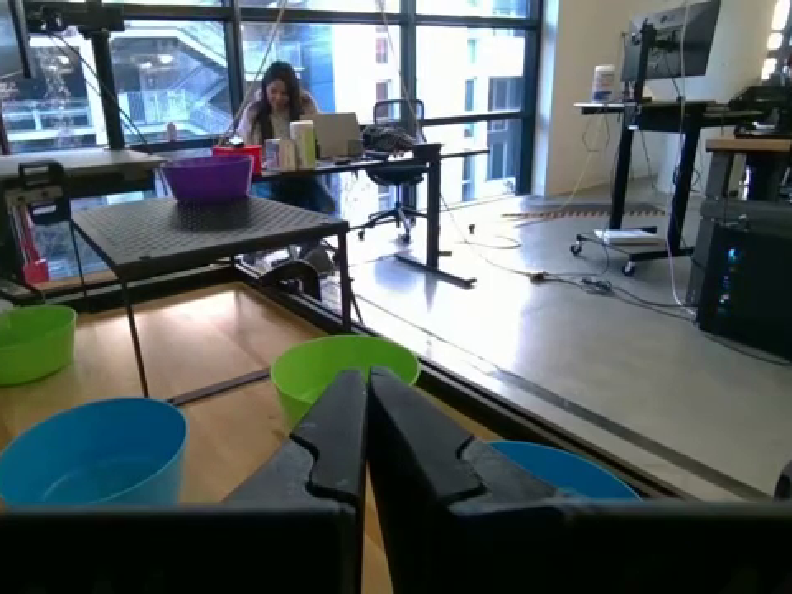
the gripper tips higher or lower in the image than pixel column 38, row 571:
Higher.
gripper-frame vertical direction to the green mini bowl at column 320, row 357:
Down.
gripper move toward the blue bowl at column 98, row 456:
17.4 cm left, then 19.2 cm down, then 23.3 cm forward.
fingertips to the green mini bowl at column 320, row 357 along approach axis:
33.8 cm.
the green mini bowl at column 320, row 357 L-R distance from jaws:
0.8 cm left.
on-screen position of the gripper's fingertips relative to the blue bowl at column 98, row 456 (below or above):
Above.
